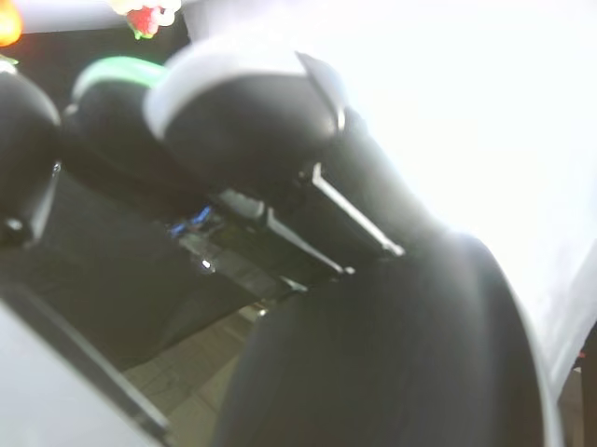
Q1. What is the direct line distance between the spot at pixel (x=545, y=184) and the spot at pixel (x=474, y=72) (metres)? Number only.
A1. 0.166

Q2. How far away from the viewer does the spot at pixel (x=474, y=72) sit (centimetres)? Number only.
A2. 37.8

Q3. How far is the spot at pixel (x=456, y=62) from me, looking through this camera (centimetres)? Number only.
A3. 38.4

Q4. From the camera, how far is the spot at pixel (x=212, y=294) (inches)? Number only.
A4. 40.6

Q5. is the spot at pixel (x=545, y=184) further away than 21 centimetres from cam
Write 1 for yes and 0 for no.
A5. 1

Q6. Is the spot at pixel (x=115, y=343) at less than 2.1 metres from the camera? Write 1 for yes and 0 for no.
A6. 1

